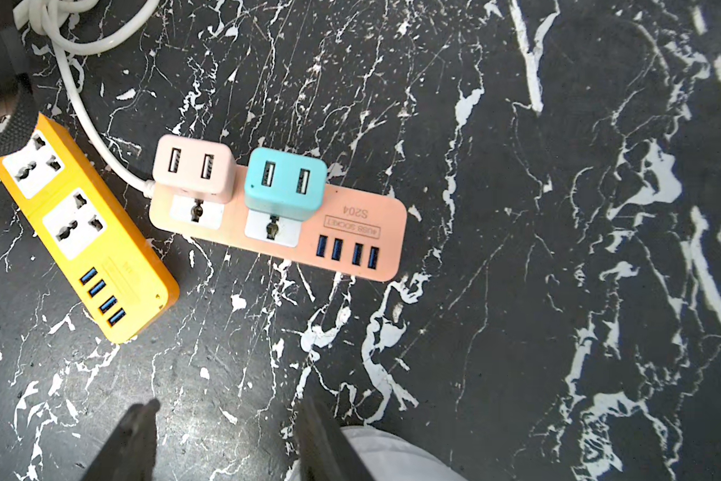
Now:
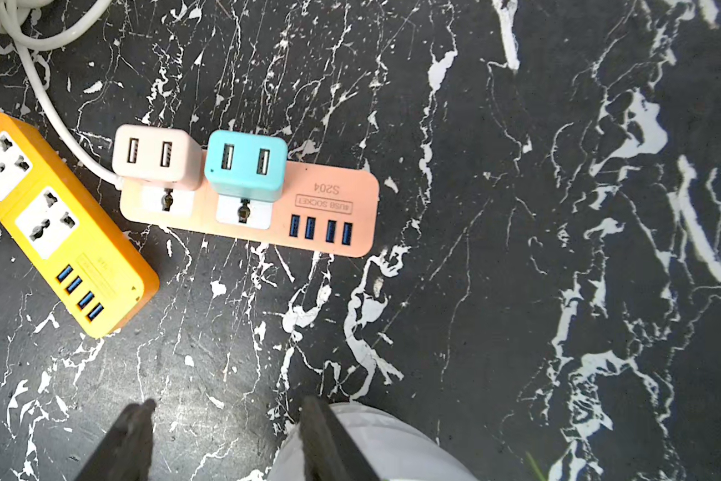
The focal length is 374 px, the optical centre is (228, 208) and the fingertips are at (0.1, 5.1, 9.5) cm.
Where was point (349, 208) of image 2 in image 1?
[377, 233]
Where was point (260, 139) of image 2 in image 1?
[302, 160]
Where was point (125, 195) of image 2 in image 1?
[155, 203]
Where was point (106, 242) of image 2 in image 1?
[133, 248]
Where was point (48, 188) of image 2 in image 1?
[78, 189]
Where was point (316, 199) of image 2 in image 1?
[345, 221]
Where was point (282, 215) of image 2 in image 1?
[310, 235]
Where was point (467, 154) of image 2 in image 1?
[489, 189]
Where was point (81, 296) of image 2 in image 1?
[103, 300]
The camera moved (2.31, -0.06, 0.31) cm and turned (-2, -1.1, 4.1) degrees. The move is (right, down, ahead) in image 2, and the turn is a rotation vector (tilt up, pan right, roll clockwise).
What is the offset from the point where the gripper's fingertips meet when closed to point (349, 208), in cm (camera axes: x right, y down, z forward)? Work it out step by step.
In image 1: (377, 233)
Lens distortion: small
With the camera's turn undone = (377, 233) rotated by (2, 1.1, -4.1) degrees = (386, 209)
Shift in x = 386 - 349 = 37 px
Pixels from centre = 386 - 228 = 158 px
Depth = (focal length · move right - pixels from centre · move ahead) / shift = (374 · 2.31 - 158 · 0.31) / 37 = (863.94 - 48.98) / 37 = 814.96 / 37 = 22.0 cm
Right of the camera = (x - centre x) · depth / focal length = (349 - 228) · 22.0 / 374 = 7.1 cm
Down from the camera = (y - centre y) · depth / focal length = (208 - 208) · 22.0 / 374 = 0.0 cm
From the fingertips = (right, down, depth) - fingertips = (7.1, 0.0, 22.0) - (0.1, 5.1, 9.5) = (7.0, -5.1, 12.5) cm
Between the fingers? no
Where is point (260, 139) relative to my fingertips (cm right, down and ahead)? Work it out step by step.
In image 1: (302, 160)
Lens distortion: small
With the camera's turn undone = (302, 160) rotated by (2, 1.1, -4.1) degrees = (306, 141)
Shift in x = 306 - 260 = 46 px
Pixels from centre = 306 - 228 = 78 px
Depth = (focal length · move right - pixels from centre · move ahead) / shift = (374 · 2.31 - 78 · 0.31) / 46 = (863.94 - 24.18) / 46 = 839.76 / 46 = 18.3 cm
Right of the camera ≈ 1.6 cm
Down from the camera ≈ -3.1 cm
From the fingertips = (right, down, depth) - fingertips = (1.6, -3.1, 18.3) - (0.1, 5.1, 9.5) = (1.5, -8.2, 8.8) cm
Between the fingers? no
